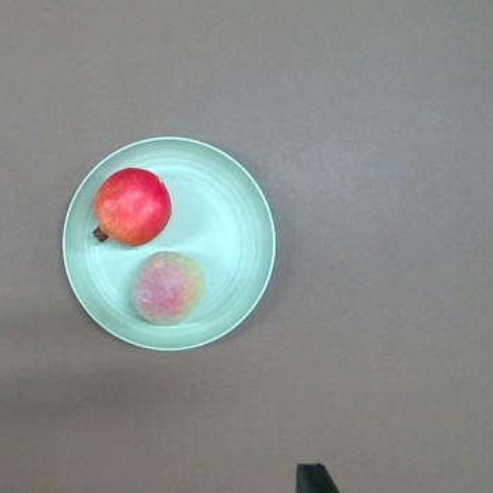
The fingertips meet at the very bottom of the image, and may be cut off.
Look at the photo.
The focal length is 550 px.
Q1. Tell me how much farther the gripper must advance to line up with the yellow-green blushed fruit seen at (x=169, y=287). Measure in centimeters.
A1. about 38.7 cm

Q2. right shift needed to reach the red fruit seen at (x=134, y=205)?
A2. no

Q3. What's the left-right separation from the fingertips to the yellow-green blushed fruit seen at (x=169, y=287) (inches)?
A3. right by 0.5 in

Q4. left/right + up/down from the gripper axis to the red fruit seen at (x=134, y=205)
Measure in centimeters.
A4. left by 2.2 cm; up by 8.5 cm

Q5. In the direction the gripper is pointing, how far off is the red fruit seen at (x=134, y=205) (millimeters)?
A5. about 386 mm

